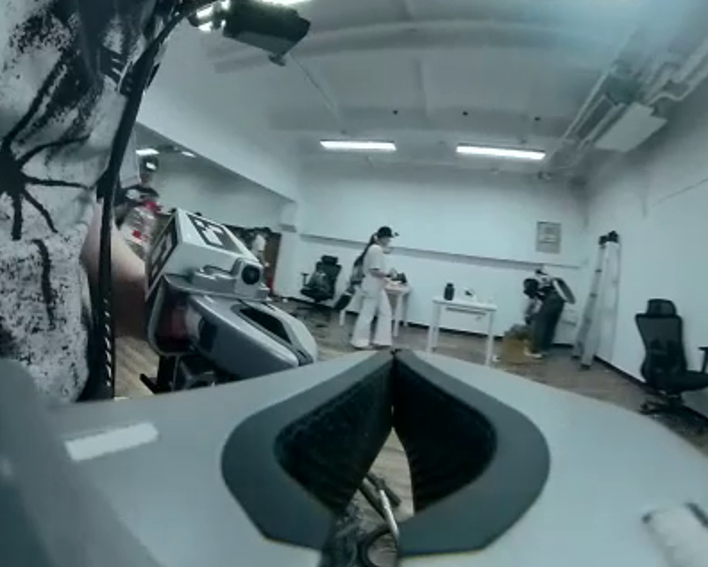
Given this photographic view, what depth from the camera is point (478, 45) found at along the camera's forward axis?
6.067ft

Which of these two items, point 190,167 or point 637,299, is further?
point 190,167

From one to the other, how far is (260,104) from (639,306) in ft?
21.102

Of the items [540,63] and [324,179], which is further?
[324,179]

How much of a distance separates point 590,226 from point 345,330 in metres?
4.849

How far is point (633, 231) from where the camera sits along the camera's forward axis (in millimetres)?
2390

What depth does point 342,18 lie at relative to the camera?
6.616 feet

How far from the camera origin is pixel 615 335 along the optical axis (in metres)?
2.866

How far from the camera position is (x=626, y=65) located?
1.249 m

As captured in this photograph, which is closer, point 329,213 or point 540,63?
point 540,63

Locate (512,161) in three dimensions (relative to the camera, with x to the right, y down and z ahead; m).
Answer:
(2.813, -2.090, 3.913)

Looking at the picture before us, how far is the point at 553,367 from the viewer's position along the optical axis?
127.74 inches

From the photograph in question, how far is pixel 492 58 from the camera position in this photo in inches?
78.42

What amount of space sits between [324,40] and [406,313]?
4.740m

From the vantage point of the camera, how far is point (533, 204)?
4272 millimetres

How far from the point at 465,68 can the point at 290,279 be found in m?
5.305

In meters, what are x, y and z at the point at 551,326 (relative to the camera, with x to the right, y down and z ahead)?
(2.998, 0.810, 3.572)

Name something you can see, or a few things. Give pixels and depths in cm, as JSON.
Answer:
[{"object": "ladder", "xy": [601, 294], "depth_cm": 299.9}]
